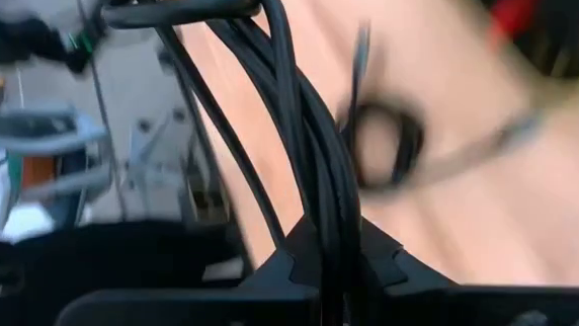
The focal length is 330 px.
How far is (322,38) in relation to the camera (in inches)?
12.76

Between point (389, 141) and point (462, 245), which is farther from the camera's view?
point (389, 141)

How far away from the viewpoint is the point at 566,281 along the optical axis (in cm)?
20.2

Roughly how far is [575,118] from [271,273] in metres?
0.24

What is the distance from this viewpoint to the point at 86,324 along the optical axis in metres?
0.04

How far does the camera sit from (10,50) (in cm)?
56.9

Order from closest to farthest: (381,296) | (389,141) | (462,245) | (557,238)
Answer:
(381,296) < (557,238) < (462,245) < (389,141)

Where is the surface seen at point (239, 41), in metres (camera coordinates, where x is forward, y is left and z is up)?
(0.090, 0.014, 0.033)

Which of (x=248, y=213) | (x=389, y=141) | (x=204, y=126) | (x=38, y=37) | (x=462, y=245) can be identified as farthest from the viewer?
(x=38, y=37)

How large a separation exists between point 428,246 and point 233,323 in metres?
0.25

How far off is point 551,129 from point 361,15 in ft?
0.58

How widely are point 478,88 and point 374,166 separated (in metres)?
0.10

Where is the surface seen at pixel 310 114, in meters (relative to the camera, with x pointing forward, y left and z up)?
(0.084, -0.005, 0.012)

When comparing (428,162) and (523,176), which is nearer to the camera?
(523,176)

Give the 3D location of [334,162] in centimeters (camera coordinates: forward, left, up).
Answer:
(8.2, -1.1, 0.0)

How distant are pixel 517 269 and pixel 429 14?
0.20m

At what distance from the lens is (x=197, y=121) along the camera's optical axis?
44.1cm

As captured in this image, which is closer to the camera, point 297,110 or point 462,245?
point 297,110

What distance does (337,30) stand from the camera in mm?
314

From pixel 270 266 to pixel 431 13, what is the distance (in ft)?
0.88

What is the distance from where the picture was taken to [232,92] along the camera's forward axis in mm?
403

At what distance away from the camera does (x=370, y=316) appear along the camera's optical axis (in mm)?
68

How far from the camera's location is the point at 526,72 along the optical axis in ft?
0.71
